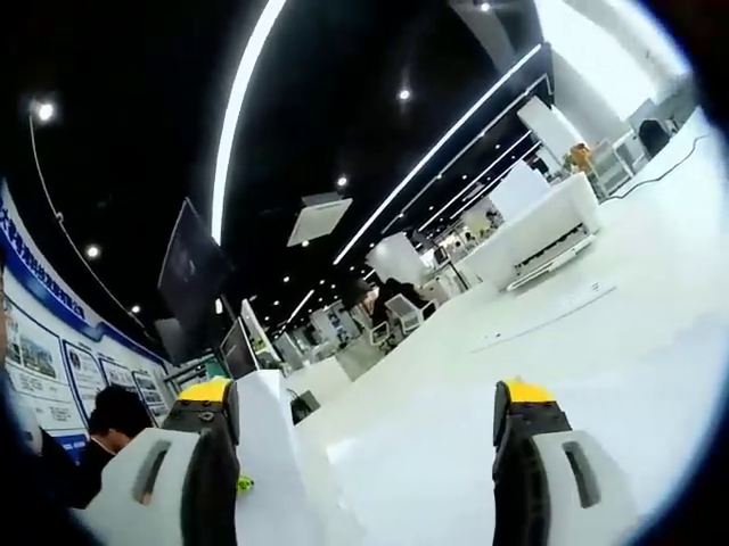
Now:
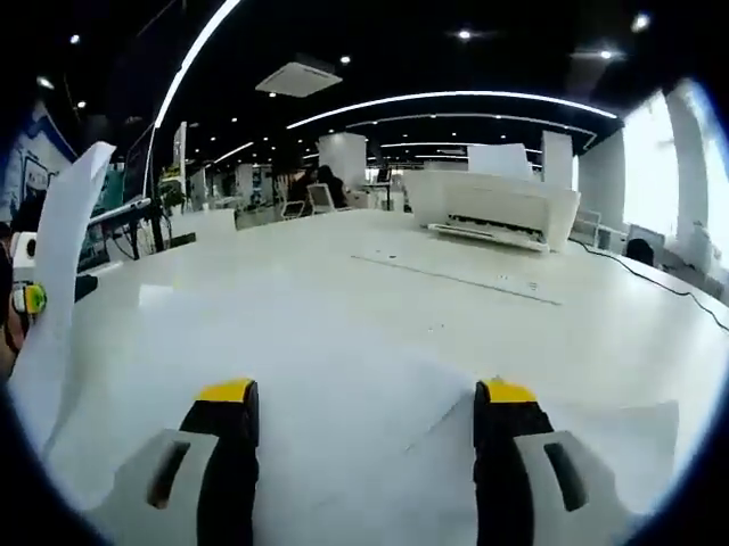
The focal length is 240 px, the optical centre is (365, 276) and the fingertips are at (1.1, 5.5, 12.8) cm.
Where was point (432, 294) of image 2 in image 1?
[536, 347]
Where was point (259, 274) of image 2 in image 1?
[411, 402]
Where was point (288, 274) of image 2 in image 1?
[433, 391]
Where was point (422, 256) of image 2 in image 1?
[517, 319]
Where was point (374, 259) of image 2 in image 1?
[487, 345]
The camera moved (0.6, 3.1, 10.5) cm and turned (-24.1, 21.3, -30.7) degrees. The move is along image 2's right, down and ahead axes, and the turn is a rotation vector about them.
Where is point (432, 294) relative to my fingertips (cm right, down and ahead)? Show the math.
Match in image 1: (536, 347)
Lens distortion: too large to triangulate
Depth ≈ 23.6 cm
Right of the camera ≈ 6.8 cm
Down from the camera ≈ 1.8 cm
From the fingertips = (right, down, depth) - fingertips = (6.8, 1.8, 23.6) - (1.1, 5.5, 12.8) = (5.7, -3.7, 10.8) cm
Between the fingers? no
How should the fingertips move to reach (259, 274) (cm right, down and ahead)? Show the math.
Match in image 1: (411, 402)
Lens distortion: too large to triangulate
Depth ≈ 29.1 cm
Right of the camera ≈ -13.8 cm
Down from the camera ≈ -0.2 cm
From the fingertips = (right, down, depth) - fingertips = (-13.8, -0.2, 29.1) - (1.1, 5.5, 12.8) = (-14.9, -5.7, 16.3) cm
Between the fingers? no
